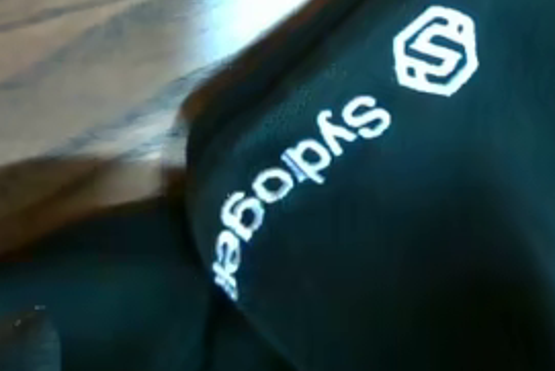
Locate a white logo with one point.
(433,48)
